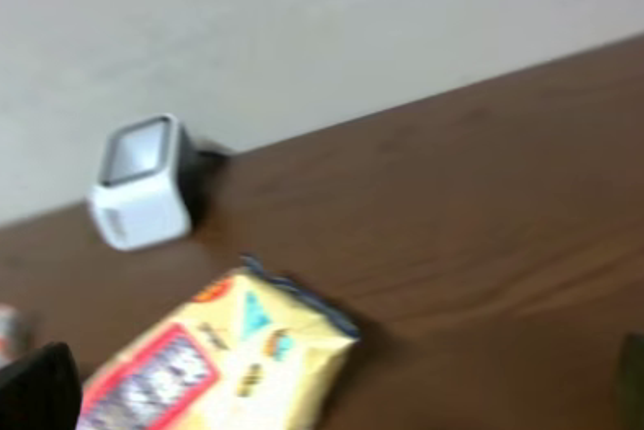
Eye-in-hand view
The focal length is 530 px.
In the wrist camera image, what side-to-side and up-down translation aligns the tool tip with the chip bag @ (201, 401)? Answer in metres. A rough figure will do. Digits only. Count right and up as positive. -0.07, -0.14
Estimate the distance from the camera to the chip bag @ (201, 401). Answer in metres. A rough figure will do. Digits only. 0.28
